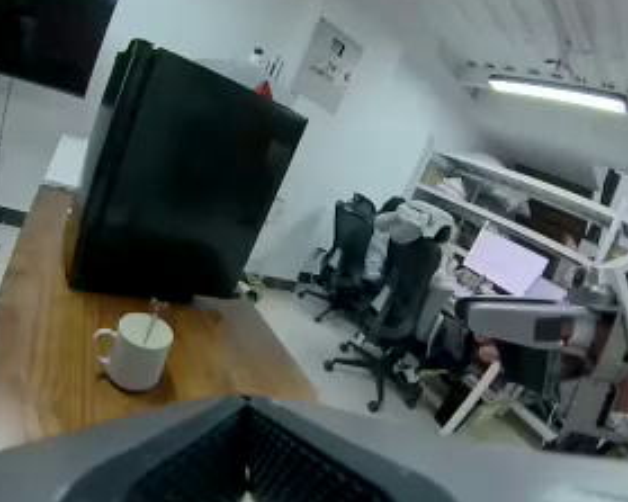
> How far away from the viewer does the point at x=100, y=140 sit?
A: 36.6 cm B: 51.4 cm
B
> Ranking the point at x=275, y=21 and the point at x=57, y=287 by distance from the camera, which comes out farther?
A: the point at x=275, y=21 B: the point at x=57, y=287
A
> please estimate depth for the point at x=203, y=23
A: 332.5 cm B: 1080.0 cm C: 184.5 cm D: 599.2 cm
C
